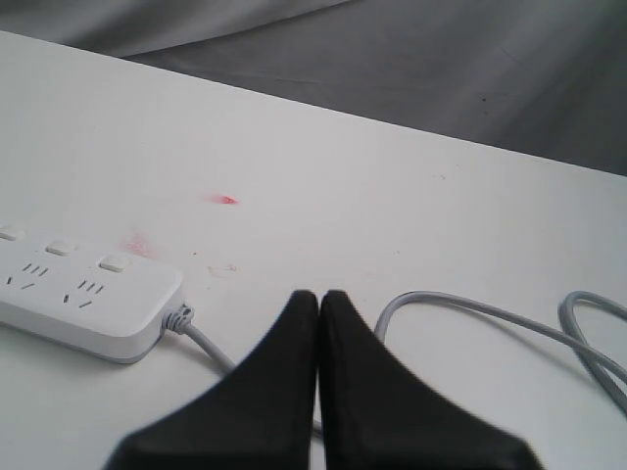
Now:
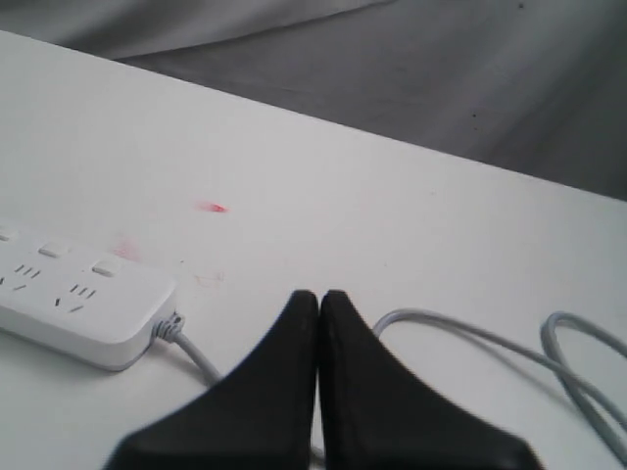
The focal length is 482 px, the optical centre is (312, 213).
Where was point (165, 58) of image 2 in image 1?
[171, 54]
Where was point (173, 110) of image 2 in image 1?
[178, 105]
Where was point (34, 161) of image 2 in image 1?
[42, 161]
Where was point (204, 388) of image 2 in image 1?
[215, 378]
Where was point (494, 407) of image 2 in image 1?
[510, 388]
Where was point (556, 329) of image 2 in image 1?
[575, 308]
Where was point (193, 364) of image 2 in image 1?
[205, 354]
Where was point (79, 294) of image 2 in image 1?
[87, 290]
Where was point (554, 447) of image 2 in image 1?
[573, 426]
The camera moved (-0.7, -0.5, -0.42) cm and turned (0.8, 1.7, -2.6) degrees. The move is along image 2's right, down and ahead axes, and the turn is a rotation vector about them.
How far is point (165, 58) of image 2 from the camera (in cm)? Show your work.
In image 1: (171, 54)
Lens distortion: small
With the camera's turn undone = (171, 54) rotated by (-0.8, -1.7, 2.6) degrees = (163, 53)
Parallax in y = 53 − 58 = -5 px, too small to triangulate
Depth ≈ 127.9 cm
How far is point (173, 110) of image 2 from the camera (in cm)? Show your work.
In image 1: (178, 105)
Lens distortion: small
With the camera's turn undone = (178, 105) rotated by (-0.8, -1.7, 2.6) degrees = (168, 105)
Parallax in x = 168 − 173 = -5 px, too small to triangulate
Depth ≈ 64.8 cm
